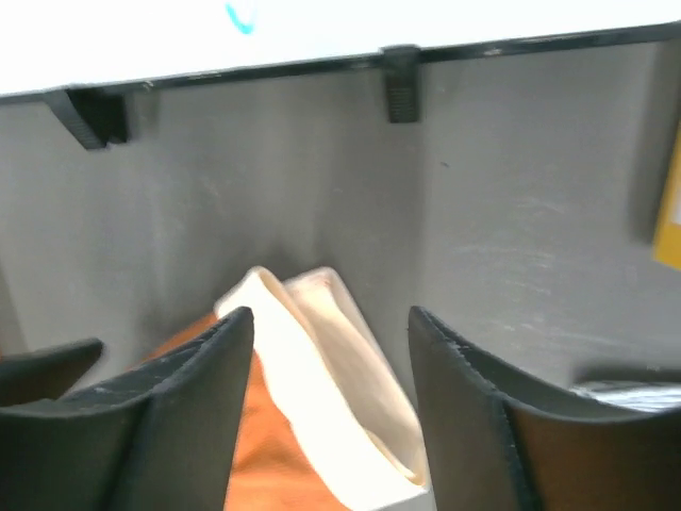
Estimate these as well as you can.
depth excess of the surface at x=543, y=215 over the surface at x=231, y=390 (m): 0.071
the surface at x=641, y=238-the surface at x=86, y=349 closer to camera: surface at x=641, y=238
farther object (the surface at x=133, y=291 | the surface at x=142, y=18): surface at x=133, y=291
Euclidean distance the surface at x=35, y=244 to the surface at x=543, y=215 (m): 0.276
